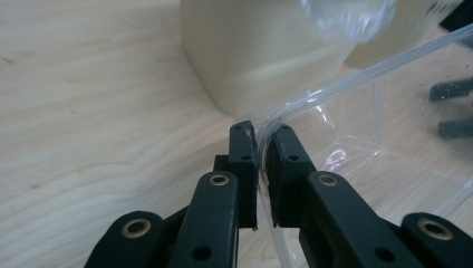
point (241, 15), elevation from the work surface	0.11 m
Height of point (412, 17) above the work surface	0.08 m
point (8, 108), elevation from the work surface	0.00 m
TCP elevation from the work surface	0.10 m
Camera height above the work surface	0.19 m
